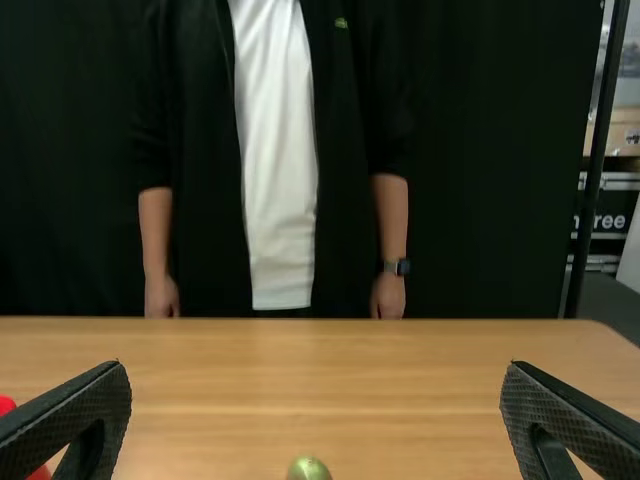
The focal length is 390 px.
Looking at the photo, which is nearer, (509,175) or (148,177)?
(148,177)

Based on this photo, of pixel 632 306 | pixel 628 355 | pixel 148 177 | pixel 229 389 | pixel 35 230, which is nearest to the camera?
pixel 229 389

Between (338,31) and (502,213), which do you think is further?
(502,213)

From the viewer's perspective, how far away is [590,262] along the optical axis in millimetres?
2170

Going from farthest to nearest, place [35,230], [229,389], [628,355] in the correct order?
[35,230] → [628,355] → [229,389]

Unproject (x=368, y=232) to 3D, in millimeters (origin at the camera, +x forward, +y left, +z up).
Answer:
(738, -104, 18)

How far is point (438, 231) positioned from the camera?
0.926 meters

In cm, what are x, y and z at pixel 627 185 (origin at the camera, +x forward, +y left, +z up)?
(204.5, -167.3, 30.0)

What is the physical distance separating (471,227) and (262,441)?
0.717 metres

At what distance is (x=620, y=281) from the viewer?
6.745ft

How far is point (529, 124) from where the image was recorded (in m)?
0.891

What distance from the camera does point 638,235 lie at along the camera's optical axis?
2003mm

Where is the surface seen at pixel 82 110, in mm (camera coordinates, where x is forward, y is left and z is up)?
(808, 486, 276)

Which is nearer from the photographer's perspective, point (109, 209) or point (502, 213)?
point (109, 209)

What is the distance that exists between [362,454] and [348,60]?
0.591 m

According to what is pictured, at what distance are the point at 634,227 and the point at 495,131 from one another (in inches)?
68.74

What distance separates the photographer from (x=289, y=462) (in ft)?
1.281

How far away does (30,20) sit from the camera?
77.1cm

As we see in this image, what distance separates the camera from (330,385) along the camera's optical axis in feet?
1.675

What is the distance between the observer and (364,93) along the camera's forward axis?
0.716 metres

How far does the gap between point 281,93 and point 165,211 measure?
331 millimetres

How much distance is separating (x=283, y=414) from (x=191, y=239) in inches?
14.90

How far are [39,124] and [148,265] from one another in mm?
385
